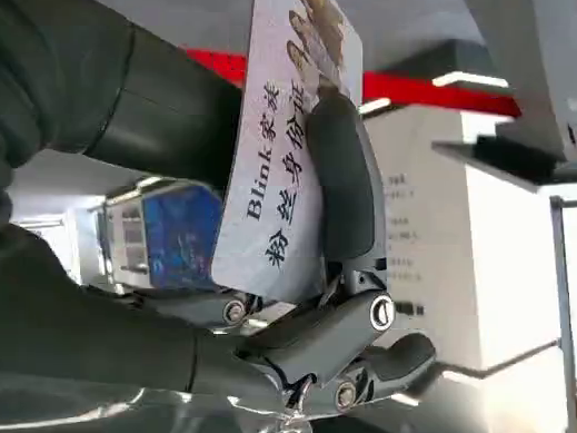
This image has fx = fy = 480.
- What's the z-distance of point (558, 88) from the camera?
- 1.01 metres
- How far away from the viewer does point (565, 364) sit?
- 3.56 metres
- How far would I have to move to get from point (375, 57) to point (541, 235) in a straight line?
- 1.83 metres
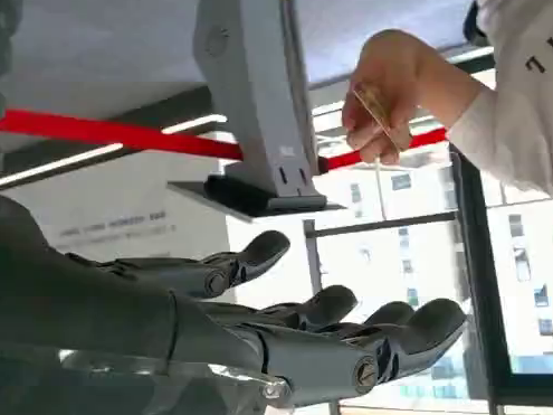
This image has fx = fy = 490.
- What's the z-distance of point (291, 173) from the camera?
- 1.38 metres
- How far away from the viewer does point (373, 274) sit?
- 4.12 metres
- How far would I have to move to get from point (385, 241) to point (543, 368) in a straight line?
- 1.52 metres
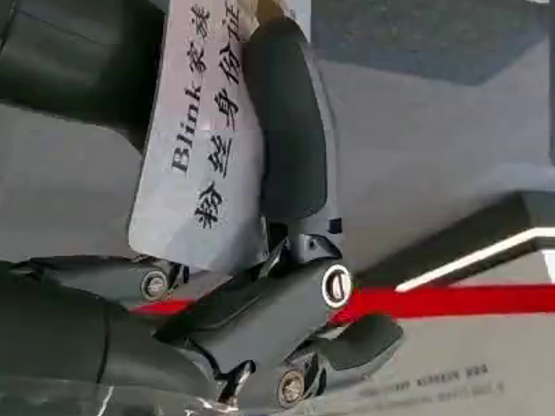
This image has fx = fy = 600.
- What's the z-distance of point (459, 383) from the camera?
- 3.49 metres
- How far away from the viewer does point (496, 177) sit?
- 2.97 metres
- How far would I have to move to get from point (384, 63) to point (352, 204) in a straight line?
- 1.26 metres
